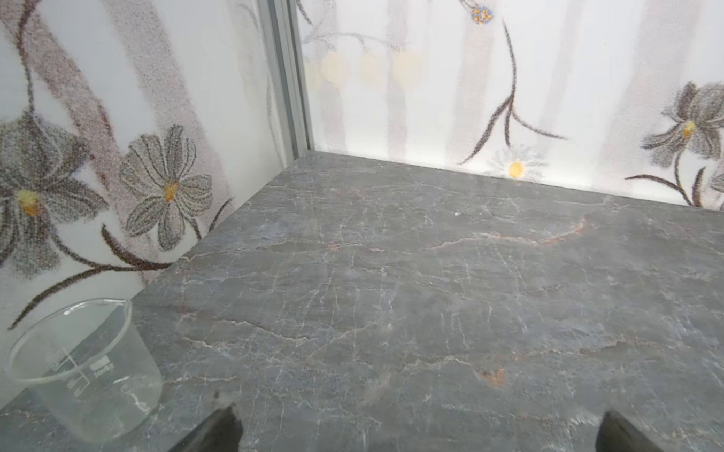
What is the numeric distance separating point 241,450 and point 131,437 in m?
0.064

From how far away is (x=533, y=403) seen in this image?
20.4cm

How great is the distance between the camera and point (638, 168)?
0.396 m

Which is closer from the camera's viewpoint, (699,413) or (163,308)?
(699,413)

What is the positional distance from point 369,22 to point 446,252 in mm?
291

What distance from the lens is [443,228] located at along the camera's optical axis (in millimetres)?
347

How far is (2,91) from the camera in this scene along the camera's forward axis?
0.252m

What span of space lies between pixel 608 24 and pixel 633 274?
25.4 cm

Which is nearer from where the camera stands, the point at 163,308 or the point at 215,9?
the point at 163,308

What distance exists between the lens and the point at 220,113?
40.6 cm

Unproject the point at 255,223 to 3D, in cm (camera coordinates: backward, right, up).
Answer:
(-37.7, -10.2, 0.3)

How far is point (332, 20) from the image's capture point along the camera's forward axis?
452 mm

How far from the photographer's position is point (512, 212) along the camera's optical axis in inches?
14.14

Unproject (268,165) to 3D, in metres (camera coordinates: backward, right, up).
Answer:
(-0.484, -0.116, 0.074)

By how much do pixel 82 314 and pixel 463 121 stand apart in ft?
1.330

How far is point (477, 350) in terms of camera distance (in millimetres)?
237

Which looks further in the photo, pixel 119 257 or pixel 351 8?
pixel 351 8
